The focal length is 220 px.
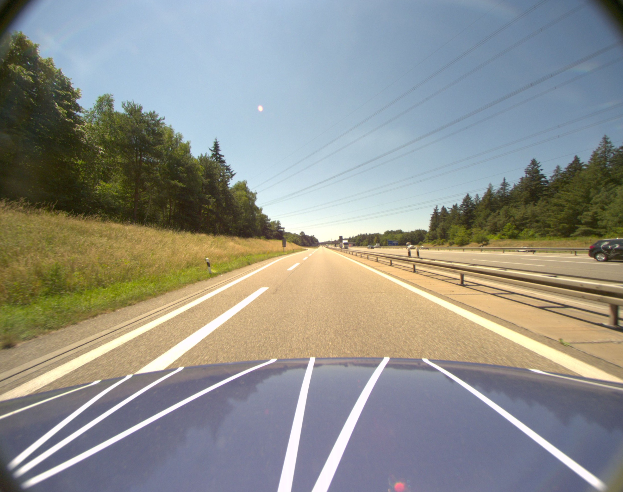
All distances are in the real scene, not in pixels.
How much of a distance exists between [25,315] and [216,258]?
1323 cm

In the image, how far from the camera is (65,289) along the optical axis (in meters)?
6.34

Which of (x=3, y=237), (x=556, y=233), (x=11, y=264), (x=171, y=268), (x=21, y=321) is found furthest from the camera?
(x=556, y=233)

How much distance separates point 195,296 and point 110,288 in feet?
8.84

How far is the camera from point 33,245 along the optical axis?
24.3 feet

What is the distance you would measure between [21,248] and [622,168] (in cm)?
13209

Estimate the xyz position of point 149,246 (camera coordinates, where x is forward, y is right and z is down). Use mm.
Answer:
(12858, -9618, -134)

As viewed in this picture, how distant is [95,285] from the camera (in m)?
7.28

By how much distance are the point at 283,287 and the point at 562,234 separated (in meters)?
95.8

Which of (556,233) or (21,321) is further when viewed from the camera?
(556,233)

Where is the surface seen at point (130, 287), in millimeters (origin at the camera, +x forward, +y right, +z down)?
(7941, -6611, 1404)

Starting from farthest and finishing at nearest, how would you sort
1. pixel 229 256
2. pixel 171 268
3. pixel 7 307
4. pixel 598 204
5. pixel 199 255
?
pixel 598 204 → pixel 229 256 → pixel 199 255 → pixel 171 268 → pixel 7 307

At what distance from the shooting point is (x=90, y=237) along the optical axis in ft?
33.5

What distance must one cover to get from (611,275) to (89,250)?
2195 centimetres

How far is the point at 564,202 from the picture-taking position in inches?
2614

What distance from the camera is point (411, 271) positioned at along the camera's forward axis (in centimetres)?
1280

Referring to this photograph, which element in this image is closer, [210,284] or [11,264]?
[11,264]

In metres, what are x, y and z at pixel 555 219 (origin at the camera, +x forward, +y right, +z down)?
(66.47, 73.87, -8.87)

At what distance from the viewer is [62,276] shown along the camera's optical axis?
6.42m

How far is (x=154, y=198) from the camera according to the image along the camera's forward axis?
2480 cm

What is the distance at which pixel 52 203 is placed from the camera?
16.1m

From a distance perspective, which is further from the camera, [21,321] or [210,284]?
[210,284]

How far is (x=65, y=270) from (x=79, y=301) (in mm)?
1506
